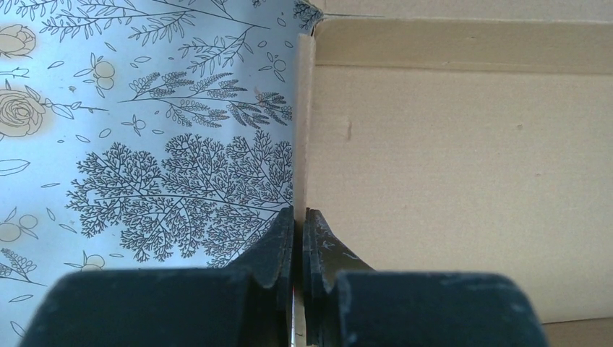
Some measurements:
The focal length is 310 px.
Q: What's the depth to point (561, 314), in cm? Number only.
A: 23.1
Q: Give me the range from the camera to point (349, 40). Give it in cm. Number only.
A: 14.6
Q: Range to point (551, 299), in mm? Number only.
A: 228
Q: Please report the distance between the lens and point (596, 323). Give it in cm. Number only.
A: 23.2
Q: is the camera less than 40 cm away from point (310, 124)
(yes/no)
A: Yes
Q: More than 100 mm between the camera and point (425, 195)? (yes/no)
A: Yes
